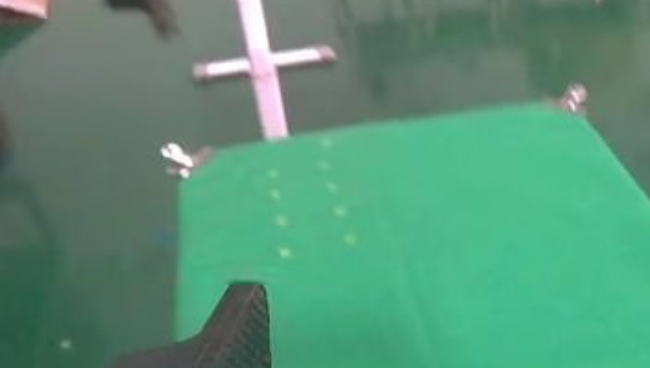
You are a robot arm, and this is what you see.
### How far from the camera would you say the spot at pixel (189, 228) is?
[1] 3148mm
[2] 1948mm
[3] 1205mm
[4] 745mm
3

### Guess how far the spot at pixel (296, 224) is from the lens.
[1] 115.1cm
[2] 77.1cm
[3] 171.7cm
1

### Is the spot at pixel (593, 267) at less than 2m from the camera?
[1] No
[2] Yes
2

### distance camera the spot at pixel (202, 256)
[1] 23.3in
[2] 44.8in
2

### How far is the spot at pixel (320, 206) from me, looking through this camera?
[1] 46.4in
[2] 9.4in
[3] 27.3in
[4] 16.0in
1

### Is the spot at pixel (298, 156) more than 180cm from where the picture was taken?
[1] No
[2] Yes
1

